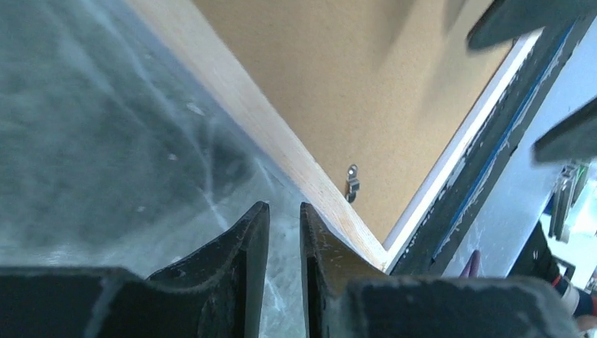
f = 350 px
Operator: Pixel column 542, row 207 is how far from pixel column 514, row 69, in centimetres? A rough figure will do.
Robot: My estimate is 55 centimetres.
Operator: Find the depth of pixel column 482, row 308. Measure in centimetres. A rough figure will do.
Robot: The camera is 3 centimetres from pixel column 482, row 308.
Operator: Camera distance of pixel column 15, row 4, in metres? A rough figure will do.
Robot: Depth: 0.09 metres.
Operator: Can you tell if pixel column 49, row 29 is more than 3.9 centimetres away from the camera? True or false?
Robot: true
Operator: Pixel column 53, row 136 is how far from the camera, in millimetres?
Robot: It's about 106 millimetres away.
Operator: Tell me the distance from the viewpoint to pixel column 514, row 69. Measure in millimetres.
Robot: Roughly 319 millimetres from the viewpoint.
